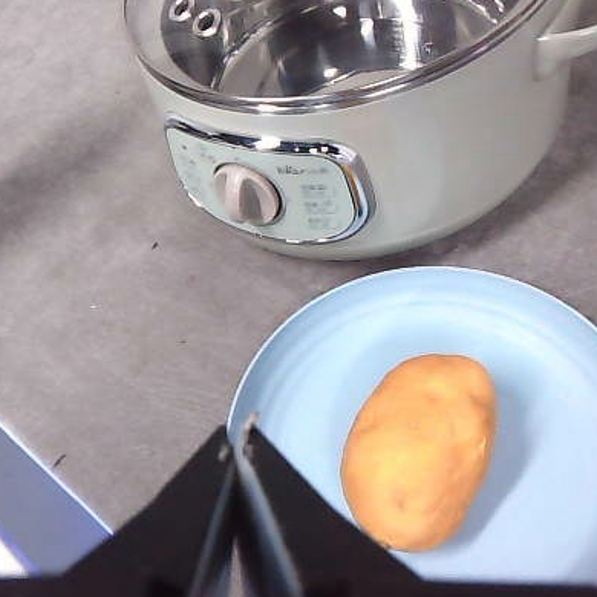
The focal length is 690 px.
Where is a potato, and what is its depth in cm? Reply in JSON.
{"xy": [420, 452], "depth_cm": 29.0}
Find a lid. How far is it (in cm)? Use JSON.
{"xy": [332, 14], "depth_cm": 46.3}
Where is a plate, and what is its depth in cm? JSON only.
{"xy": [593, 406], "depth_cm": 33.6}
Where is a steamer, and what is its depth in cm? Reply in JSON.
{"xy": [455, 159], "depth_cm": 34.5}
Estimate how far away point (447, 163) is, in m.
0.344
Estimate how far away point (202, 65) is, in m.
0.421
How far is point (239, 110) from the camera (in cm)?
33.0
